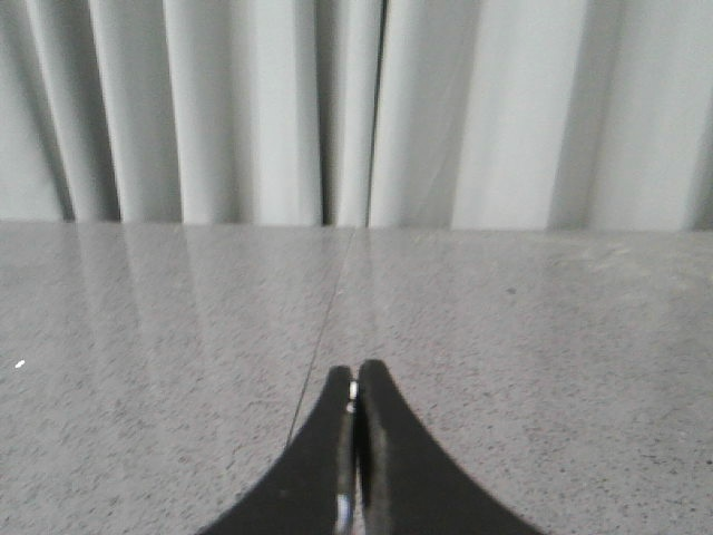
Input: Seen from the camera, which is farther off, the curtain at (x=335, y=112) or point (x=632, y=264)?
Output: It would be the curtain at (x=335, y=112).
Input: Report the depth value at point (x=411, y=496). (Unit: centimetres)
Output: Its depth is about 6.8cm.
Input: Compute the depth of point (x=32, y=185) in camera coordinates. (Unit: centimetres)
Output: Its depth is about 74.2cm.
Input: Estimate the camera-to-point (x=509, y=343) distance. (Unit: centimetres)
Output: Close to 43.0cm.
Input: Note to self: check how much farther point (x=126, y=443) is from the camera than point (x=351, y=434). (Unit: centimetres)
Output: Point (x=126, y=443) is farther by 24.2cm.
